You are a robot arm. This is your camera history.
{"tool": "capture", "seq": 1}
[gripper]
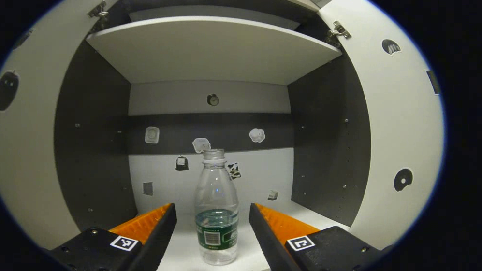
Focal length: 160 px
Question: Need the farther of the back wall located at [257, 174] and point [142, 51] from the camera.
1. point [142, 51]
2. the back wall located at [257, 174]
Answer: 2. the back wall located at [257, 174]

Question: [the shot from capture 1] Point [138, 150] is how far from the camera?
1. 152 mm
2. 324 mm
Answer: 2. 324 mm

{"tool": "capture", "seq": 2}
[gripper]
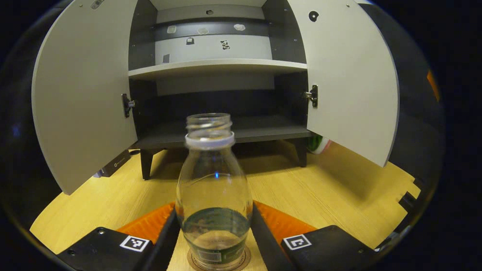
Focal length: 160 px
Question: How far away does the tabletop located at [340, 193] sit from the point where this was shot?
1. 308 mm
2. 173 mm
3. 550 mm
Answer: 1. 308 mm

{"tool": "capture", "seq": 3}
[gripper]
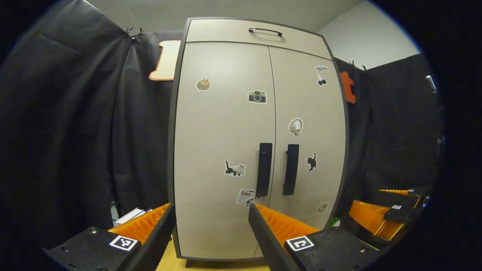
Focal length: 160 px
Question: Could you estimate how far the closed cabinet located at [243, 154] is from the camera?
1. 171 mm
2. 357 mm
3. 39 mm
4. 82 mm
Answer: 2. 357 mm

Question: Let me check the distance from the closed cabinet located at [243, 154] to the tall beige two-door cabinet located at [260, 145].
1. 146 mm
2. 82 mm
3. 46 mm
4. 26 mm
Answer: 3. 46 mm

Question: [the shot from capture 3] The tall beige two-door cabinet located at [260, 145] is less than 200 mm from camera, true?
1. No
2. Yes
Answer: 1. No

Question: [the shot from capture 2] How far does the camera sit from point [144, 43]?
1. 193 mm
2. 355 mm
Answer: 2. 355 mm

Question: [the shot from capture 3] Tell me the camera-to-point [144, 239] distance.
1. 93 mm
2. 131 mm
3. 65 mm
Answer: 3. 65 mm

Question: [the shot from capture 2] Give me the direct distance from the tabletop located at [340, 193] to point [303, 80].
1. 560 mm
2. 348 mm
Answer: 2. 348 mm

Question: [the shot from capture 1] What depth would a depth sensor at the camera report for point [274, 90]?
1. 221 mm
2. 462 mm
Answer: 2. 462 mm

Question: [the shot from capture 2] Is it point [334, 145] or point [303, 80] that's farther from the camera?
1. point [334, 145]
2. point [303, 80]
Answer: 1. point [334, 145]

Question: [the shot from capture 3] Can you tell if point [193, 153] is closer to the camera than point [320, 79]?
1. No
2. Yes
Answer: 2. Yes

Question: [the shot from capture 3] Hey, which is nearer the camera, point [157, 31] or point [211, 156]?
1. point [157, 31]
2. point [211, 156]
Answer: 2. point [211, 156]

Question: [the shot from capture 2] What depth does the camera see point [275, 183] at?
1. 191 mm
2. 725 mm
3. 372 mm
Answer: 3. 372 mm

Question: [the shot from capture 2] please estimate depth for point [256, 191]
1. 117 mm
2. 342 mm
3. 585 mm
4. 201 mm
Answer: 2. 342 mm

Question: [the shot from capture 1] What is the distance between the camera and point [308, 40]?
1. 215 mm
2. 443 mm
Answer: 1. 215 mm

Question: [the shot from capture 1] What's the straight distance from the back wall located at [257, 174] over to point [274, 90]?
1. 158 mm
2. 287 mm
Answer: 2. 287 mm

